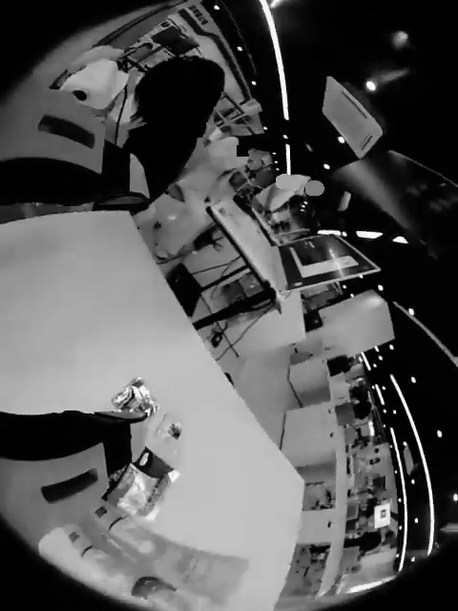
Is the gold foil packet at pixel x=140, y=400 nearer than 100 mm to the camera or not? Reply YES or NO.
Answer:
NO
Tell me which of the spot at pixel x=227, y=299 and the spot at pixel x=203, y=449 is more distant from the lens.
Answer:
the spot at pixel x=227, y=299
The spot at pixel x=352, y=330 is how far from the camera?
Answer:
~3818 mm
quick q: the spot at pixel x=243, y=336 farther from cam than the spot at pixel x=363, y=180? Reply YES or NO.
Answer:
YES
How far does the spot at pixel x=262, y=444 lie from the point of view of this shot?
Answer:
~501 mm
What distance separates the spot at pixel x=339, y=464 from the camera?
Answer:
~1605 mm
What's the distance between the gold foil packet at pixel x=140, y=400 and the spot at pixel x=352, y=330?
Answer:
~4507 mm
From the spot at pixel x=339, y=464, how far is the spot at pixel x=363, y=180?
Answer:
~2697 mm
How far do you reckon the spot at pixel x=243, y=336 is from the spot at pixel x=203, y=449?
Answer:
~1746 mm
